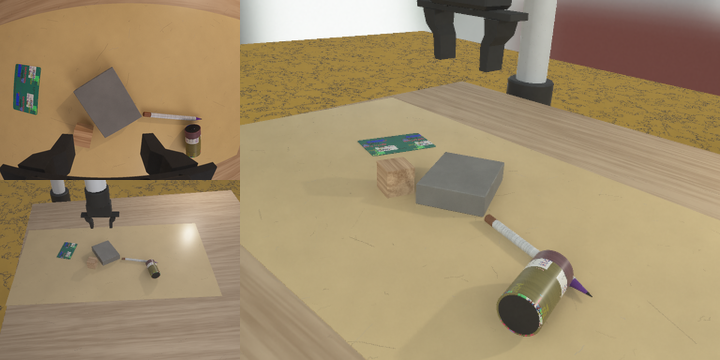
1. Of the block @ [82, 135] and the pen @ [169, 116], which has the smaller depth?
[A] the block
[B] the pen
A
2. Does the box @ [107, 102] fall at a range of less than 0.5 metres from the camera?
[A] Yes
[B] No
A
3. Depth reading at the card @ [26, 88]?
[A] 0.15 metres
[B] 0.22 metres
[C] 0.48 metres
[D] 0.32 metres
B
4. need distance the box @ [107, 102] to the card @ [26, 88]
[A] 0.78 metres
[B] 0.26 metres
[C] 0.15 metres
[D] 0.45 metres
C
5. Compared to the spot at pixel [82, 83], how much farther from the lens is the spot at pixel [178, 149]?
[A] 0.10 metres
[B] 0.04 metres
B
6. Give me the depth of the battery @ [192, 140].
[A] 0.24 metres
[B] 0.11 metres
A
